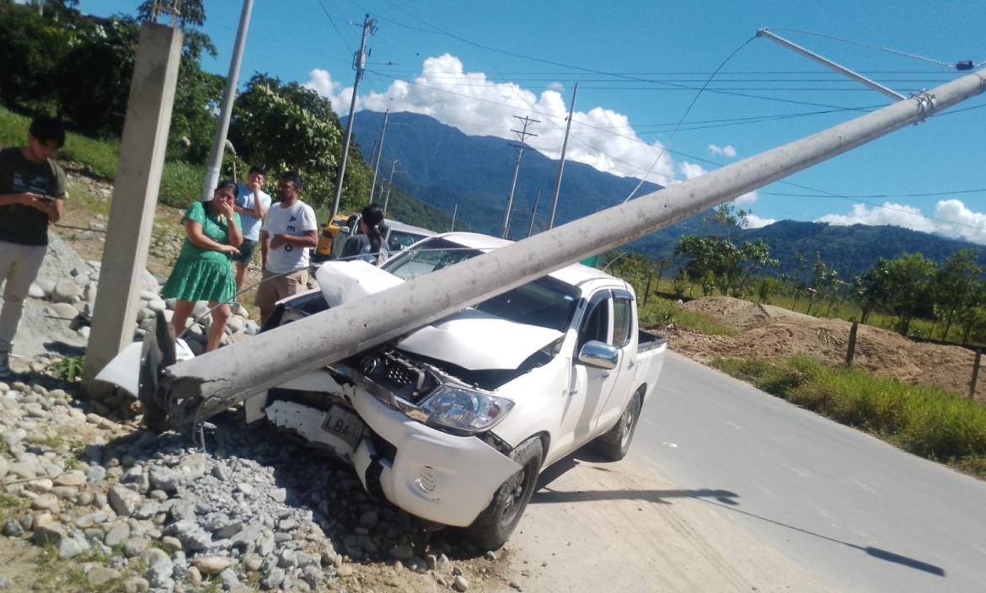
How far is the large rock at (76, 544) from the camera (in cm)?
328.3
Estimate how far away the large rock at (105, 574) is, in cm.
314.3
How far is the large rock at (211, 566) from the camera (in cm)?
337.3
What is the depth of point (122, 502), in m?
3.63
